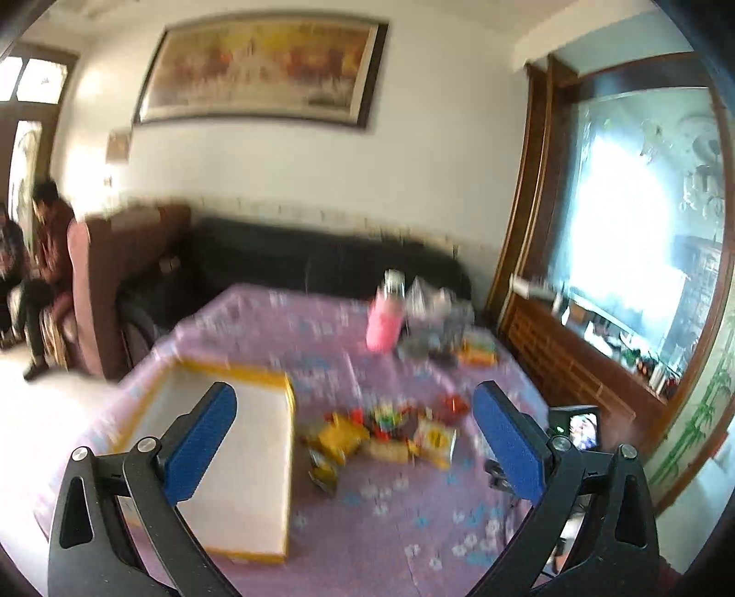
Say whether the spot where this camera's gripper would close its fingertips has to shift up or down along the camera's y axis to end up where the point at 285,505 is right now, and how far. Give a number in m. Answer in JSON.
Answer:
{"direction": "down", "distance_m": 0.215}

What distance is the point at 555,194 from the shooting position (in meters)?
1.295

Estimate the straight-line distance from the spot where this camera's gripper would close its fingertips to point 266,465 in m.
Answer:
0.295

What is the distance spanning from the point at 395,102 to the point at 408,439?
1.926 m

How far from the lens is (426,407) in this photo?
51.0 cm

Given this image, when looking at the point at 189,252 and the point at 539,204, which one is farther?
the point at 189,252

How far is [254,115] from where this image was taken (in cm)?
152.1

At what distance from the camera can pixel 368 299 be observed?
5.617 ft

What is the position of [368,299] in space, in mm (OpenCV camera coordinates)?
(89, -13, 1713)

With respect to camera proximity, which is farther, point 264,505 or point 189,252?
point 189,252

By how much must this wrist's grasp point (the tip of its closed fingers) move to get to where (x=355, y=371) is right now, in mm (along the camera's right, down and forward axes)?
(3, 111, 446)

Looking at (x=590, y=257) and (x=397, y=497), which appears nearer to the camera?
(x=397, y=497)

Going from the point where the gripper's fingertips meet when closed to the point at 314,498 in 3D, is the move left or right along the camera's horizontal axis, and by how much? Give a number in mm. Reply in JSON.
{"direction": "left", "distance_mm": 50}

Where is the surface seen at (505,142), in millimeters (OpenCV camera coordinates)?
(1094, -1145, 1595)

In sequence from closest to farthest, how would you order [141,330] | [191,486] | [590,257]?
[191,486], [141,330], [590,257]

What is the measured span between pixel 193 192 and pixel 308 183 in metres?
0.849

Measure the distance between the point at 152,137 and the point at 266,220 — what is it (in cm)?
124.3

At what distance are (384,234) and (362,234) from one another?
15.1cm

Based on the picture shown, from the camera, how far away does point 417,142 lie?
64.66 inches

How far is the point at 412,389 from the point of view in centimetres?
55.9

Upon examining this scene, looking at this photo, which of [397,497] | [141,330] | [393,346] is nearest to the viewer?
[397,497]

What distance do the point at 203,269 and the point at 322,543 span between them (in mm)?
1674

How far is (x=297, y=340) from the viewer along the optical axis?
0.657 m

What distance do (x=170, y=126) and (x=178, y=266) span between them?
114.1 cm

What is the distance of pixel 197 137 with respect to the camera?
1.551m

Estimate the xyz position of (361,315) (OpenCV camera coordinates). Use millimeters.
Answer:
(22, 42, 842)

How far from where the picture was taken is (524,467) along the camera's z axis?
0.204ft
